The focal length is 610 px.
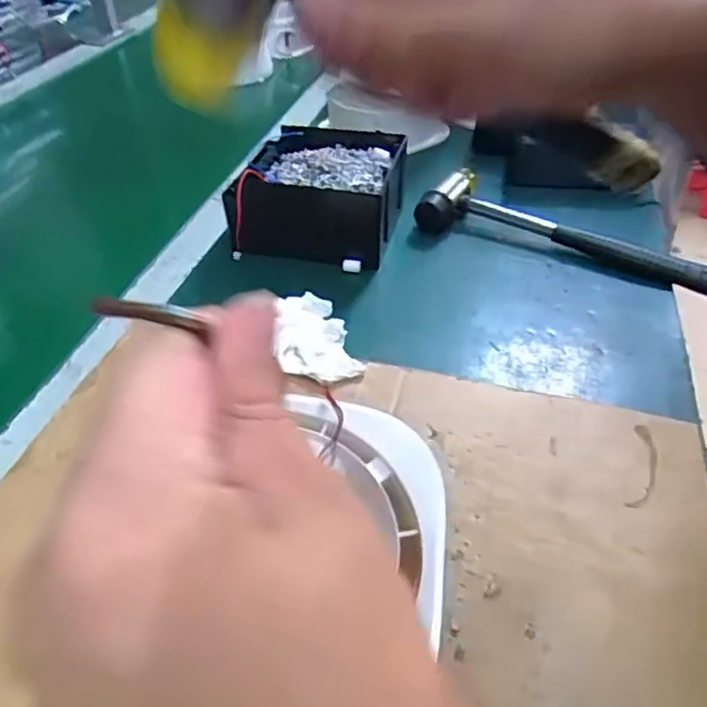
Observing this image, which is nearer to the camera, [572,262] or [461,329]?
[461,329]

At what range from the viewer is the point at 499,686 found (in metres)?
0.275

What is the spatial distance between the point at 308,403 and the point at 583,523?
173 millimetres

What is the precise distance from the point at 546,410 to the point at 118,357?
0.961 ft

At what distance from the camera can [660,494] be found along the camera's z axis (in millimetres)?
346

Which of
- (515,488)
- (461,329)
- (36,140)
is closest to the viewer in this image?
(515,488)

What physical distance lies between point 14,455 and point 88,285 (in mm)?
981

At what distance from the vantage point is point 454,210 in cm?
56.7

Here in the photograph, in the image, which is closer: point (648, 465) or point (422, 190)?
point (648, 465)

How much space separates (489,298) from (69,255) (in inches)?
40.95

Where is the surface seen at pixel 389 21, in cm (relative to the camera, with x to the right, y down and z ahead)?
(1.2, -11.0, 19.9)

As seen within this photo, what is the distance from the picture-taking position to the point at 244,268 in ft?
1.767

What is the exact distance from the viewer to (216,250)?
54.1cm

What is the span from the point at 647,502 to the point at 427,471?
16.4cm

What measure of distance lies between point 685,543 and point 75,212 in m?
1.208

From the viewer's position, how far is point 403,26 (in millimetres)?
199

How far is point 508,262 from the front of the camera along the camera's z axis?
0.531 meters

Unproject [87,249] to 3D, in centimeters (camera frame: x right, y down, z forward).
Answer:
(-55.1, -21.6, 123.7)

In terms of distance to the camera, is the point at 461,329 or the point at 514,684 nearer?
the point at 514,684

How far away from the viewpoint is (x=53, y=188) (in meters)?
1.147

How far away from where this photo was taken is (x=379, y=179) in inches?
20.34

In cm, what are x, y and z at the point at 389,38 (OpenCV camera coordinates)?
(1.2, -10.7, 20.3)

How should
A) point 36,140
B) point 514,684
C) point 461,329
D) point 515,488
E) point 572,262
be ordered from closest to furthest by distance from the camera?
point 514,684 < point 515,488 < point 461,329 < point 572,262 < point 36,140
